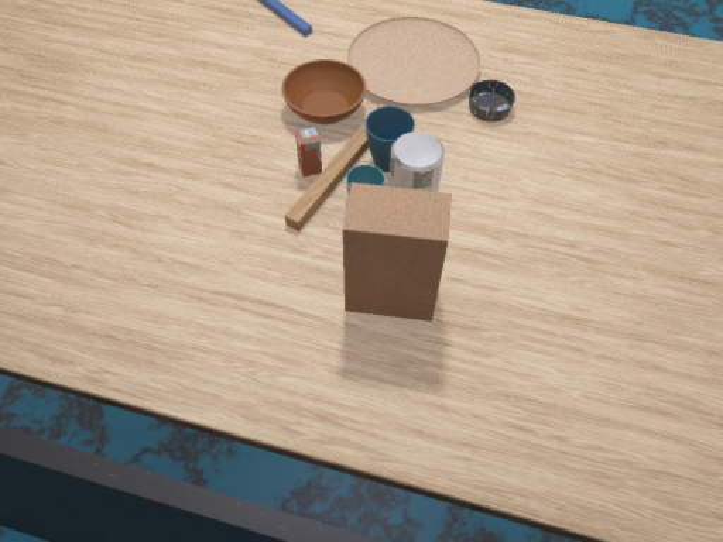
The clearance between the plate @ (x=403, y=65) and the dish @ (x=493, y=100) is 0.9 centimeters.
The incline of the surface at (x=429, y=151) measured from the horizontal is 0 degrees.
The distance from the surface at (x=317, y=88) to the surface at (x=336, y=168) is 20.1 centimeters.
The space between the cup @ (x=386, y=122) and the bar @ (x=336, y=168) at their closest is 1.4 centimeters.
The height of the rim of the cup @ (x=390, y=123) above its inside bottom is 7.4 centimeters.
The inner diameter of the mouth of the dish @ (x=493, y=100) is 7.4 centimeters.
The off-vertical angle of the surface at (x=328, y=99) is 90 degrees.
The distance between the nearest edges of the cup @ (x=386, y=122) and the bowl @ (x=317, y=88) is 5.6 centimeters.
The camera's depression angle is 57 degrees.
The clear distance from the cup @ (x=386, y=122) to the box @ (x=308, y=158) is 7.0 centimeters.
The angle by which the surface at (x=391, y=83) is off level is 0 degrees.
